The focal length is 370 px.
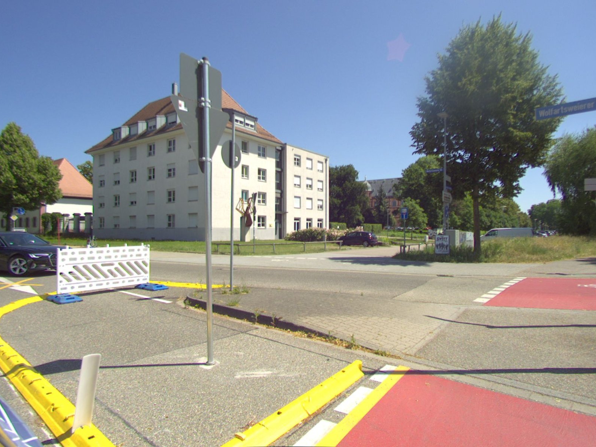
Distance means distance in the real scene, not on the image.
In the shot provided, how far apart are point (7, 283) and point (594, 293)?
49.5 feet

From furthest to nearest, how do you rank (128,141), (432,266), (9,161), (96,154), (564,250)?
(96,154)
(128,141)
(9,161)
(564,250)
(432,266)

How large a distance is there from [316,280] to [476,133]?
42.9 ft

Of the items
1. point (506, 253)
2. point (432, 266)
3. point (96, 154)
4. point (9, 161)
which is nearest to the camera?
point (432, 266)

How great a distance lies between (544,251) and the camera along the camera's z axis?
19.2 m

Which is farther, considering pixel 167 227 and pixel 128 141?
pixel 128 141

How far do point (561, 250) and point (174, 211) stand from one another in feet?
111

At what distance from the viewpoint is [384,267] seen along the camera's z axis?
14.9 meters

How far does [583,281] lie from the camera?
11.0 metres

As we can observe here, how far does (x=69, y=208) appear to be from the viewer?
2505 inches

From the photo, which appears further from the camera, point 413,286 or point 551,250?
point 551,250

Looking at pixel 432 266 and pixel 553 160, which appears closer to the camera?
pixel 432 266

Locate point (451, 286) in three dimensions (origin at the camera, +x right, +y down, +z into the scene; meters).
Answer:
(3.99, 1.59, 9.73)

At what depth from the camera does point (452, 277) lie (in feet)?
39.0

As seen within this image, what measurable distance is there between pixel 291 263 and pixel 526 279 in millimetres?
8935

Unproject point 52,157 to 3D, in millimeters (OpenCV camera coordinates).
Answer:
(-23369, -6097, 35136)

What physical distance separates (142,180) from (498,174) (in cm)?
3756

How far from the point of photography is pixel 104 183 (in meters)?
48.2

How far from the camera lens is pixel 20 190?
3325 cm

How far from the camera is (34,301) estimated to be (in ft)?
24.2

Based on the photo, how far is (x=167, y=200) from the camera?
133ft

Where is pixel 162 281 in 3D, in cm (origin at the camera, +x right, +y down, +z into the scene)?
(-397, 163, 1081)

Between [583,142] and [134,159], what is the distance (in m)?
46.1
